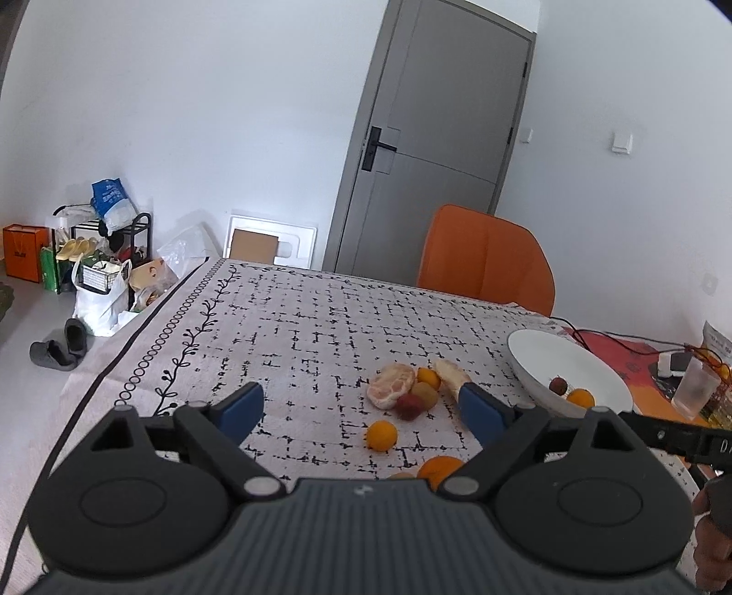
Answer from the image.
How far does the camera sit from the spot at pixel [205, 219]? The depth is 163.8 cm.
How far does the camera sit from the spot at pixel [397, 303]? The depth is 53.4 cm.
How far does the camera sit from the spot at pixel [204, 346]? The depth is 31.3 cm.
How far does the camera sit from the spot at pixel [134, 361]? The depth is 26.1 cm.
